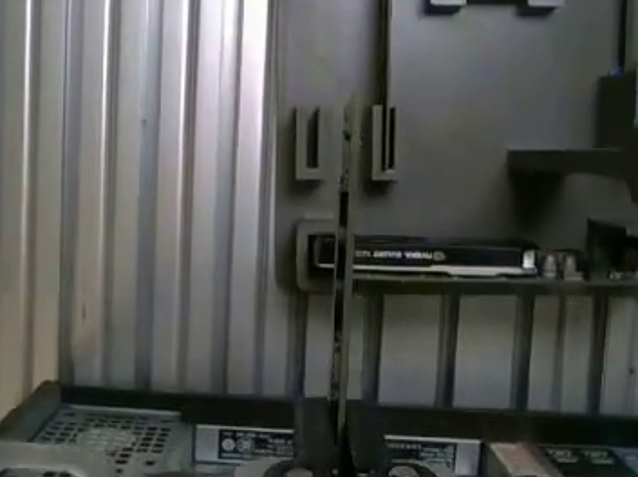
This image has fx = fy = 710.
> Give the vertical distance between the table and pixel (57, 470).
~13.5 cm
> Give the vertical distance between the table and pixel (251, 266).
~0.0 cm
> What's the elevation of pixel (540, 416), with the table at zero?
~1.7 cm
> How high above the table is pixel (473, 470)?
~1.7 cm
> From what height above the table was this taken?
~36.5 cm
